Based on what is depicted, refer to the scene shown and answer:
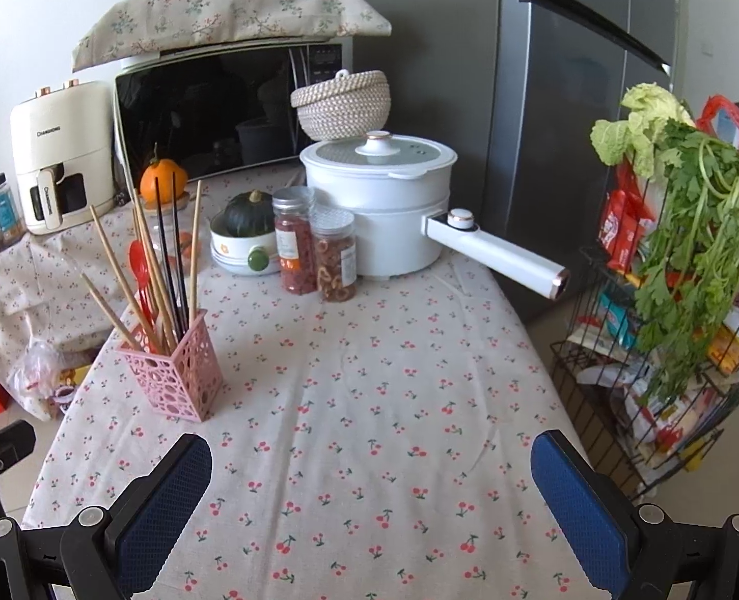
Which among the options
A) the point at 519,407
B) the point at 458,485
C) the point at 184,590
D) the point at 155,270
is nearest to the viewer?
the point at 184,590

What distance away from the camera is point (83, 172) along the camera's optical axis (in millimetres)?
559

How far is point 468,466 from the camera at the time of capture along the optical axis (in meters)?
0.323

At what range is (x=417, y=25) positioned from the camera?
684 millimetres

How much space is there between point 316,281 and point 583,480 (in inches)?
19.89

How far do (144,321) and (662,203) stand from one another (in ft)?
1.909

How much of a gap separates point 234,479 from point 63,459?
0.223 m

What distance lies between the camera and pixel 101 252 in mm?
637

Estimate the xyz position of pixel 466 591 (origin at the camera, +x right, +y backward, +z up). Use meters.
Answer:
(0.075, -0.219, -0.222)

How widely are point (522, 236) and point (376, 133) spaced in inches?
15.43

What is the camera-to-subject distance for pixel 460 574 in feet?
0.763

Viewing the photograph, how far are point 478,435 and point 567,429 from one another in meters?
0.101

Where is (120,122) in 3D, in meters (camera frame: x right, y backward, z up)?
(-0.444, -0.512, 0.325)

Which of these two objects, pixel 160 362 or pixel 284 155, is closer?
pixel 160 362

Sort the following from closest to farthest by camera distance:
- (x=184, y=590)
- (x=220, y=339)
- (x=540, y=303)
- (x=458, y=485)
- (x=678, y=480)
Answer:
(x=184, y=590)
(x=458, y=485)
(x=220, y=339)
(x=678, y=480)
(x=540, y=303)

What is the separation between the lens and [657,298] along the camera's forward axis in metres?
0.268

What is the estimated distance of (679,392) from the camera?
29.4cm

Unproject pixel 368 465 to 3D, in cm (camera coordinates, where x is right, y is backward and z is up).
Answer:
(-0.1, -32.9, -15.4)

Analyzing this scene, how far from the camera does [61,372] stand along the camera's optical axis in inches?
23.37

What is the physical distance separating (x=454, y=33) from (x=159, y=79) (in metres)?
0.572

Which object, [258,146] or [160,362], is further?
[258,146]

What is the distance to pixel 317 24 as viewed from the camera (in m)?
0.574
